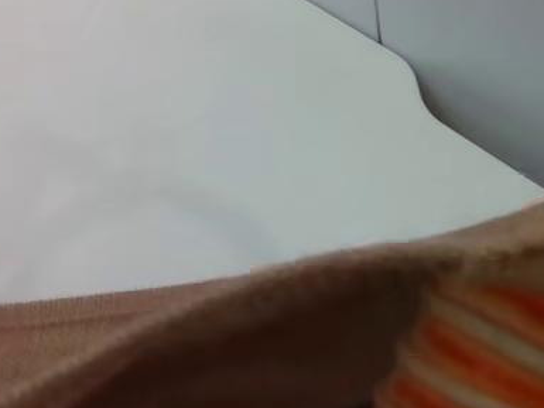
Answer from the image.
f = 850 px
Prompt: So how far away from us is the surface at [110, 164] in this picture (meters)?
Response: roughly 0.462 m

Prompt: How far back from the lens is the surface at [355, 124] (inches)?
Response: roughly 17.6 in

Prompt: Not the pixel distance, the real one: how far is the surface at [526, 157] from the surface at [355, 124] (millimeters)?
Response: roughly 90 mm

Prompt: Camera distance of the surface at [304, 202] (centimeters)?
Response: roughly 41.3 cm

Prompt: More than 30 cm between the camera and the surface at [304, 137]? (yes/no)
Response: yes

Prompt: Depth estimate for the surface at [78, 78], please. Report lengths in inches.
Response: roughly 20.7 in

